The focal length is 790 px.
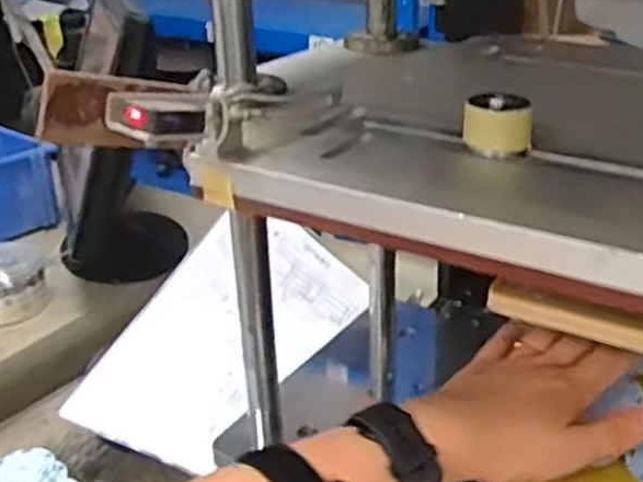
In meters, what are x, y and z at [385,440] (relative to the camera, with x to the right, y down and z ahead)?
(0.030, 0.094, 0.371)

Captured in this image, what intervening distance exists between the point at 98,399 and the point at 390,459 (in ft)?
1.280

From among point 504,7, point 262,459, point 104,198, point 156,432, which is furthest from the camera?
point 104,198

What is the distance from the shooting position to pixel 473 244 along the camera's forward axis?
1.075 feet

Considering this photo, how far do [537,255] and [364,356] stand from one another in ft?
1.480

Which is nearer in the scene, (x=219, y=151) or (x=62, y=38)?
(x=219, y=151)

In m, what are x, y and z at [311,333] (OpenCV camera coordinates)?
(-0.008, 0.087, 0.749)

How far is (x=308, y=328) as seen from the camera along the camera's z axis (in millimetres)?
764

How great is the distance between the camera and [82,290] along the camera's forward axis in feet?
3.331

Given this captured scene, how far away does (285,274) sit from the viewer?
833 millimetres

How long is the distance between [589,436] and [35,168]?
0.942 meters

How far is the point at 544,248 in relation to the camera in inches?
12.31

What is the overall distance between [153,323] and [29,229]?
19.65 inches

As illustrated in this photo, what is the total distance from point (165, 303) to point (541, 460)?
0.450 m

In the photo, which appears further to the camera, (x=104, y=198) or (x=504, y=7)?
(x=104, y=198)

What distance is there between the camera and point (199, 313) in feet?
2.455

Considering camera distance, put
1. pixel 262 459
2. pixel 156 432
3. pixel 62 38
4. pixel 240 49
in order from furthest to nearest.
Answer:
pixel 62 38 > pixel 156 432 > pixel 240 49 > pixel 262 459

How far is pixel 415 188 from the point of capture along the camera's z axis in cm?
37.6

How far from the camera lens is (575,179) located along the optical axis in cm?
38.0

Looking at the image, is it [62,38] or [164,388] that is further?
[62,38]

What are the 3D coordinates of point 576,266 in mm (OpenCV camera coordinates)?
(102, 10, 305)

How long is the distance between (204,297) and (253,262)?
0.719 feet

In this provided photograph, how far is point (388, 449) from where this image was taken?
367 mm
